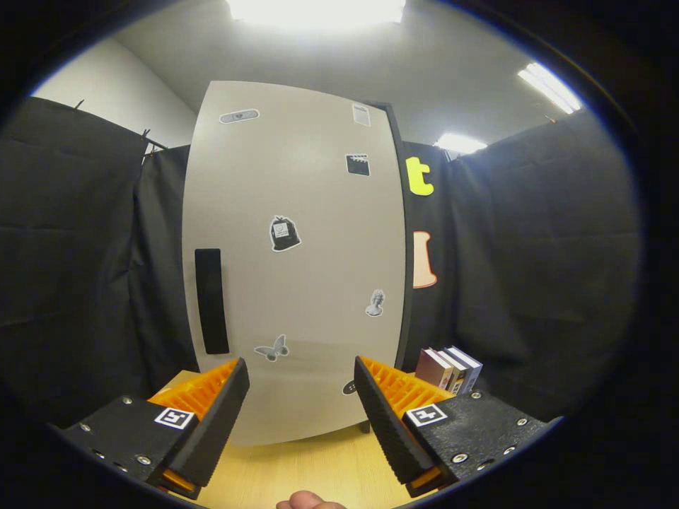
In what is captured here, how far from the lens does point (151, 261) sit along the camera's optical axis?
2.514 ft

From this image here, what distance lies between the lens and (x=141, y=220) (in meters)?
0.77

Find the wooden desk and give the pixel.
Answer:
(298, 474)

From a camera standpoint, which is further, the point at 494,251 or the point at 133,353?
the point at 494,251

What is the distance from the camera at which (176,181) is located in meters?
0.87

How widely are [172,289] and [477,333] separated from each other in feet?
4.63

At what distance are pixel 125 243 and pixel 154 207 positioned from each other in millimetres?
244

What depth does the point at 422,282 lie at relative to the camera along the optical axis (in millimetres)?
1044

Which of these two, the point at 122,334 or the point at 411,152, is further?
the point at 411,152

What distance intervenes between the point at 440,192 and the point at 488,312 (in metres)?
0.74

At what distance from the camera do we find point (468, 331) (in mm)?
954

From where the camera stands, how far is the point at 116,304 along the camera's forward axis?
0.60 m

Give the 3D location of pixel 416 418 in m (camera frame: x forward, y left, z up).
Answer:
(0.066, -0.035, -0.073)

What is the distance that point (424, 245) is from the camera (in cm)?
107.1

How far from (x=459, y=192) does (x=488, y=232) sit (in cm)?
30.3

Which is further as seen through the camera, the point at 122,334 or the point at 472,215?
the point at 472,215

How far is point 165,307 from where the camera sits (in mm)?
765

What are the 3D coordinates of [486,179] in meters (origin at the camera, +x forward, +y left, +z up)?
(0.985, -0.794, 0.455)
